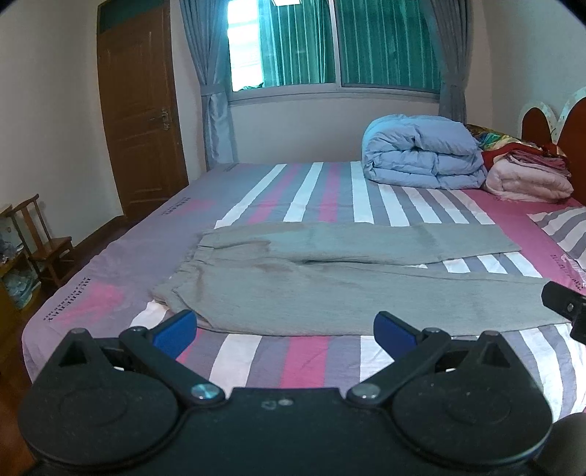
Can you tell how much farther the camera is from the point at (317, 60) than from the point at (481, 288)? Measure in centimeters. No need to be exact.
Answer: 118 centimetres
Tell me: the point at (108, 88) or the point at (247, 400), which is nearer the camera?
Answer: the point at (247, 400)
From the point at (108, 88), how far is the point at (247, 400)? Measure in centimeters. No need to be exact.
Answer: 277 centimetres
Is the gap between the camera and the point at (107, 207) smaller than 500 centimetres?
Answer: yes
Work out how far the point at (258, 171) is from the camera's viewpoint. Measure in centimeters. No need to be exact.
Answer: 133 centimetres
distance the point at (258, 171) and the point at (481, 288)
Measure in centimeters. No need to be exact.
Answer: 114 centimetres
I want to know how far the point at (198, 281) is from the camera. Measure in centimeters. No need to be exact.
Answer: 52 centimetres
